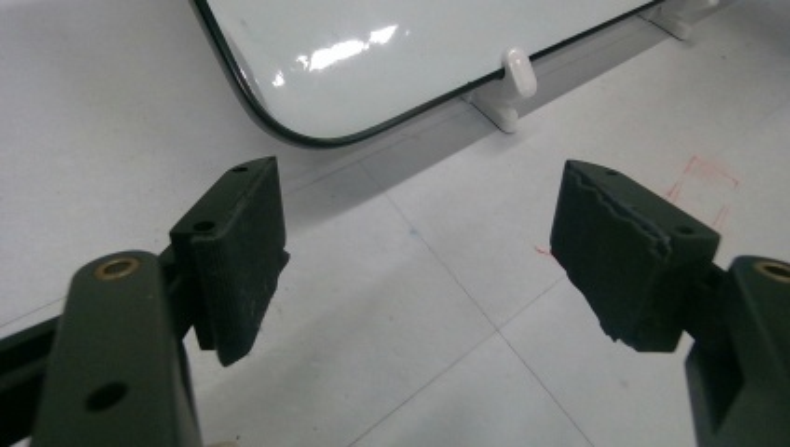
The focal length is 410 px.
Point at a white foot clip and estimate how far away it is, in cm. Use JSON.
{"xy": [498, 97], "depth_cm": 19.0}
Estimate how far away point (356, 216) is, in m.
0.166
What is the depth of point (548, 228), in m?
0.175
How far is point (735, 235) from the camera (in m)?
0.185
